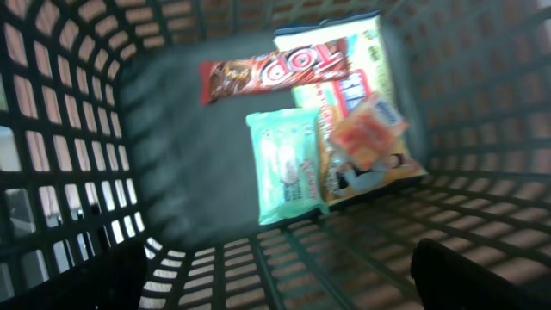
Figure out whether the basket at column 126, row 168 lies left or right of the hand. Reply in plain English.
Left for the basket at column 126, row 168.
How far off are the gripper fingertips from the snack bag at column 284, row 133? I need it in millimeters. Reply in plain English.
My estimate: 222 mm.
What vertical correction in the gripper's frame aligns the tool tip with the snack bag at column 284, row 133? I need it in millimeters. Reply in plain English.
Go 43 mm down.
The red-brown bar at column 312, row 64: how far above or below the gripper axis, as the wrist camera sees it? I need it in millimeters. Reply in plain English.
Go 25 mm up.
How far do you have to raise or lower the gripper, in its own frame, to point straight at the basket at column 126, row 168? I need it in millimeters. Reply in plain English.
It's 65 mm down.
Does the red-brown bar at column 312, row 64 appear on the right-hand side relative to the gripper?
Yes
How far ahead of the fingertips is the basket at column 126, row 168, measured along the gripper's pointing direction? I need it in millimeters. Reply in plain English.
Approx. 179 mm.
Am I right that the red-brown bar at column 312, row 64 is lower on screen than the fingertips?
No.
